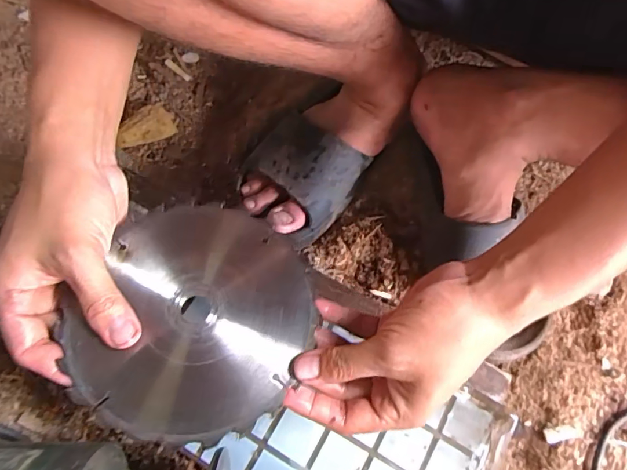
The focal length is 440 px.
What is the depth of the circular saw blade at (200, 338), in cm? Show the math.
Edges: (53, 328), (315, 326)
Actual span ≈ 18.1 cm
Span in pixels = √((315 − 53)² + (328 − 326)²) = 262 px
Distance from the camera = focal length × actual span / span in pixels = 440 × 18.1 / 262 = 30.4 cm
